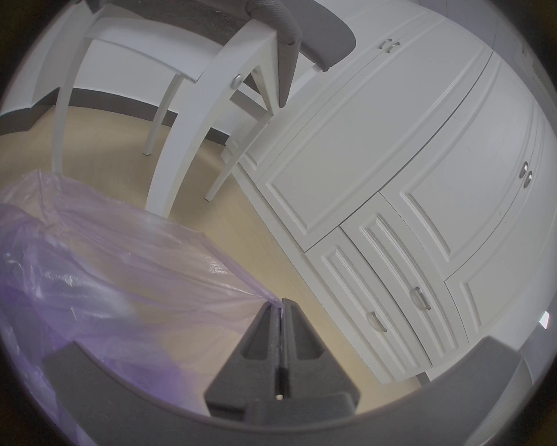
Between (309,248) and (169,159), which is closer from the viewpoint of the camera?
(169,159)

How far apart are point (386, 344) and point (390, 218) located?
1.657 ft

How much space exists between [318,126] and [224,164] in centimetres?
58.6

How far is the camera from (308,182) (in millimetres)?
583

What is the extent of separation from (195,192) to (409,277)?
0.830 metres

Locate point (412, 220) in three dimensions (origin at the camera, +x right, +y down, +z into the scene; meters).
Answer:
(0.437, -0.009, 0.391)

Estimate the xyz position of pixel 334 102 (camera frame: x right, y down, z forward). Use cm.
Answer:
(22.8, -49.6, 49.6)

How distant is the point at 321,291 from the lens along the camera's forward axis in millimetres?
578

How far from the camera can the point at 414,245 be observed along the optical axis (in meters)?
0.386

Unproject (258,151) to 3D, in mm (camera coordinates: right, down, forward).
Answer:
(-100, -363, 710)

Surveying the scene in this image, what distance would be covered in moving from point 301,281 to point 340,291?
16.5 cm

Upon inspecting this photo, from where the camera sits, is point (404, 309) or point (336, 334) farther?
point (336, 334)

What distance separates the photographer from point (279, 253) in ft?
2.100

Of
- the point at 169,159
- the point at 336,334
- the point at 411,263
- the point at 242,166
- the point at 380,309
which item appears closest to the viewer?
the point at 169,159

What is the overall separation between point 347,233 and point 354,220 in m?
0.054

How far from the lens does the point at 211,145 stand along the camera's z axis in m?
0.917

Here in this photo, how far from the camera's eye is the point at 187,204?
1.501ft

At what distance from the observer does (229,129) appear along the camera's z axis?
97.7 cm

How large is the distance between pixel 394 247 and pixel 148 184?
82.8 centimetres

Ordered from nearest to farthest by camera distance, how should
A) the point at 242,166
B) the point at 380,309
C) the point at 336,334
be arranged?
the point at 380,309 < the point at 336,334 < the point at 242,166

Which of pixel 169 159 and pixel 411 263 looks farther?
pixel 411 263

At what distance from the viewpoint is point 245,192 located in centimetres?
77.7

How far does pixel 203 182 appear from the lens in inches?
23.38
